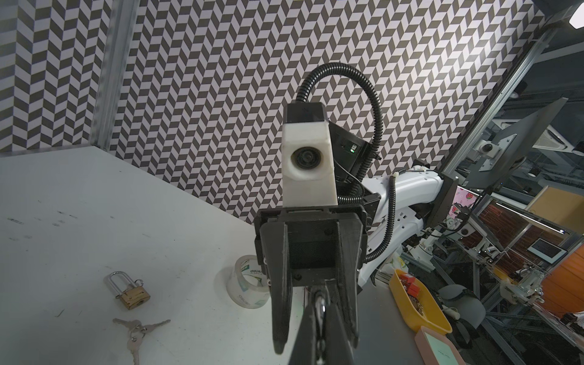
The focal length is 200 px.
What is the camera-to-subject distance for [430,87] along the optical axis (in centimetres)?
63.4

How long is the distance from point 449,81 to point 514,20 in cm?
21.5

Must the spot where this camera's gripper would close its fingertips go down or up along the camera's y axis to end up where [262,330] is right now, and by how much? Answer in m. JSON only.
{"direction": "down", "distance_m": 0.190}

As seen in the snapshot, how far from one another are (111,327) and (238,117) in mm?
545

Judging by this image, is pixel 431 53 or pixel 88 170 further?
pixel 431 53

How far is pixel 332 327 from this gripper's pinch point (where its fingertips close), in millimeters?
19

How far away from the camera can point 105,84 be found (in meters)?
0.566

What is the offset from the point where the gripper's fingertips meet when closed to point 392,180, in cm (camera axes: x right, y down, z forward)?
(12.6, -8.2, 23.6)

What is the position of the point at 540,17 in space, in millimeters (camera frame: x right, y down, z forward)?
(640, -499, 586)

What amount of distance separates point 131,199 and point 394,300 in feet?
2.825

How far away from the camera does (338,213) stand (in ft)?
0.562

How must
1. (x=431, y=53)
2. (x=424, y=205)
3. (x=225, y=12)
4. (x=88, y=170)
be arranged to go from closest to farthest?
(x=424, y=205), (x=88, y=170), (x=225, y=12), (x=431, y=53)

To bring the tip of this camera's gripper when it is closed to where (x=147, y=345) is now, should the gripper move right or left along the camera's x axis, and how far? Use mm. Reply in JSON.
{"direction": "left", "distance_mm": 245}

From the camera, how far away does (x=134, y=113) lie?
62.1 centimetres

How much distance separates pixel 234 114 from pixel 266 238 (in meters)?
0.604

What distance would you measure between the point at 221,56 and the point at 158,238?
49.2 cm

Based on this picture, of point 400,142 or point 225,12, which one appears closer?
point 225,12

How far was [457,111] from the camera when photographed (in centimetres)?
66.1

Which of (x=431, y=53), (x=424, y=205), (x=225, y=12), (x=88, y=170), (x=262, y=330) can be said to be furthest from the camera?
(x=431, y=53)

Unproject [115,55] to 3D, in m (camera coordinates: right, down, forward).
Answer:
(-0.538, -0.365, 0.551)

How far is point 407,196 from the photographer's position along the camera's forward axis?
14.59 inches

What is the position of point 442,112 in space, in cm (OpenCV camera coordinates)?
(40.9, -26.7, 66.2)

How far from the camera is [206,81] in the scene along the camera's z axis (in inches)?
23.78

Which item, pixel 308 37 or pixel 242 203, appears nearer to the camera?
pixel 308 37

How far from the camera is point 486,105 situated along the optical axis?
2.155ft

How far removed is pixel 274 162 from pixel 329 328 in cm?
65.8

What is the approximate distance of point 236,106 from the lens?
63.1 centimetres
